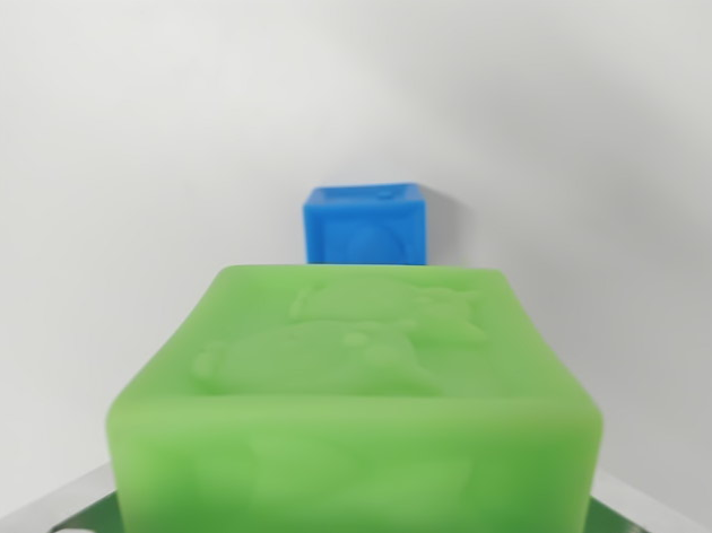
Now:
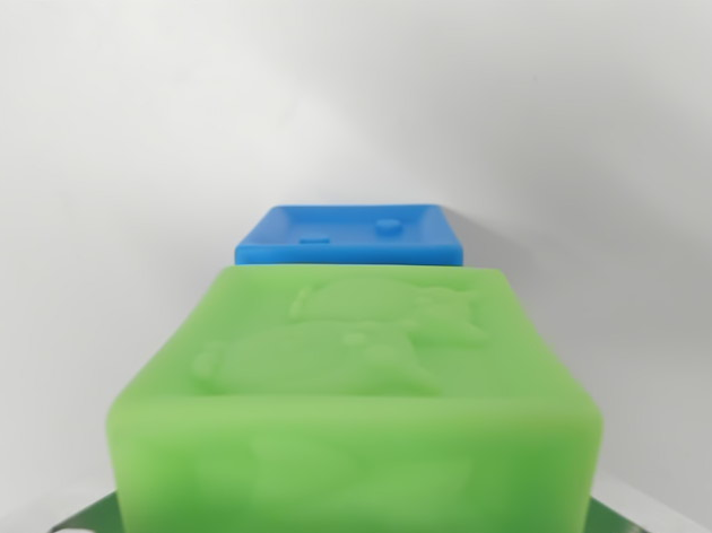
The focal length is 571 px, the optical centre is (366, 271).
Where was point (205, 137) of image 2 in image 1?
[273, 147]
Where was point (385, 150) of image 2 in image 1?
[381, 150]
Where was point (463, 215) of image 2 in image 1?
[430, 188]
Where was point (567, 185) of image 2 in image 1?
[492, 167]
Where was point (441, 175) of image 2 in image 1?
[415, 164]
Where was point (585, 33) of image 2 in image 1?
[496, 77]
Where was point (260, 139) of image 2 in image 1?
[306, 147]
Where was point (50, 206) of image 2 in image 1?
[180, 192]
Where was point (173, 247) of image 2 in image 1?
[254, 215]
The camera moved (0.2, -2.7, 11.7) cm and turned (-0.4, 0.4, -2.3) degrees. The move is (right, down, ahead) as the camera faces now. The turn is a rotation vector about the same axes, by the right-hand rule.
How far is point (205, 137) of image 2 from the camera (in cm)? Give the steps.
Same point in image 1: (273, 147)
Lens distortion: small
Corrected for the turn = (273, 147) rotated by (0.4, -0.4, 2.3) degrees = (274, 139)
Shift in x = 274 − 205 = 69 px
Pixels from centre = 274 − 366 = -92 px
Depth = (focal length × move right − pixels from centre × move ahead) / shift = (571 × 0.2 − (-92) × 11.7) / 69 = (114.2 − (-1076.4)) / 69 = 1190.6 / 69 = 17.3 cm
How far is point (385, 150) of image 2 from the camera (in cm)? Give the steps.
Same point in image 1: (381, 150)
Lens distortion: small
Corrected for the turn = (381, 150) rotated by (0.4, -0.4, 2.3) degrees = (382, 146)
Shift in y = 146 − 150 = -4 px, too small to triangulate
Depth by eye ≈ 17.7 cm
